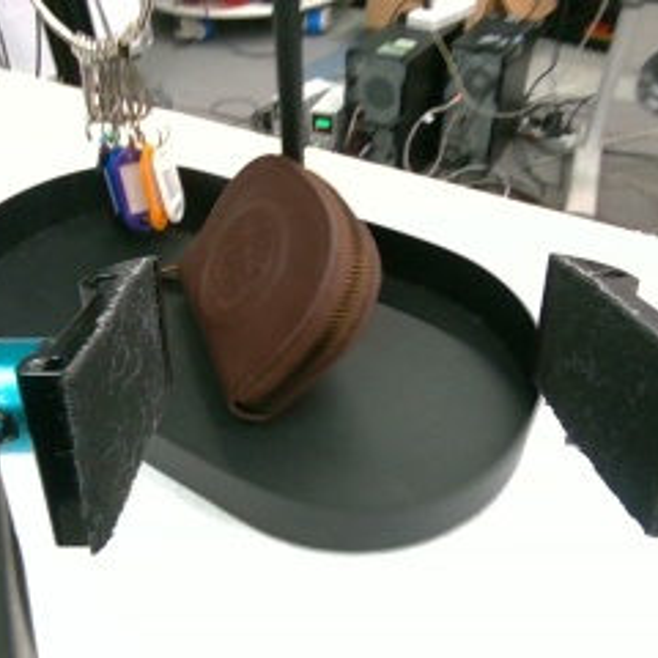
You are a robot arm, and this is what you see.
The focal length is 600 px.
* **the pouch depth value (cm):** 23.0
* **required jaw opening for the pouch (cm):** 8.0
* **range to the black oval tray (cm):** 23.0
